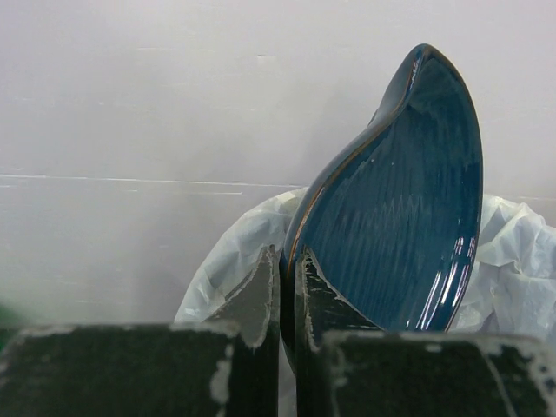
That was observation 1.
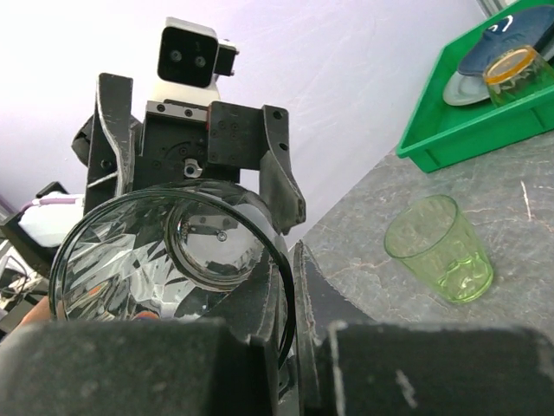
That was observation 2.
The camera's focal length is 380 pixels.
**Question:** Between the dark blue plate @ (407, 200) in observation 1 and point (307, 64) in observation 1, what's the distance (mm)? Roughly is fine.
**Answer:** 118

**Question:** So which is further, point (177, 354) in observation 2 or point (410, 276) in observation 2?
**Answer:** point (410, 276) in observation 2

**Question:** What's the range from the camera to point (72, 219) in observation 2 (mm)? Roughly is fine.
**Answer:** 459

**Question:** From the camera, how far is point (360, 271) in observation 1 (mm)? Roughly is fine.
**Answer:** 173

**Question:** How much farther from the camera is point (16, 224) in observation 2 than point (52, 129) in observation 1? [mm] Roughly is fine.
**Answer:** 214

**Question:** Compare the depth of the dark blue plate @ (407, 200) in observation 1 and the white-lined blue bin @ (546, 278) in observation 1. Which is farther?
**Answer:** white-lined blue bin

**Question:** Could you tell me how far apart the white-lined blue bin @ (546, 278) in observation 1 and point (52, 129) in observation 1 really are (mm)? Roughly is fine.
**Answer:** 344

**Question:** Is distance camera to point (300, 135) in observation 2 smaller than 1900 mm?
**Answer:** yes

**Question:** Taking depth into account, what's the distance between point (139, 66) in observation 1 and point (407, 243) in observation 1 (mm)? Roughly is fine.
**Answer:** 200

